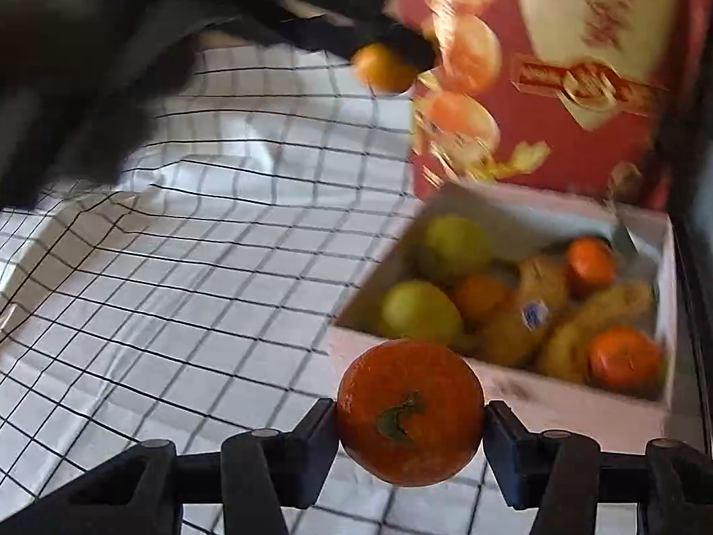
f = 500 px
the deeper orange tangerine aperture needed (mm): 37
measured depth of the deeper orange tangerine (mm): 117
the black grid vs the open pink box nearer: open pink box
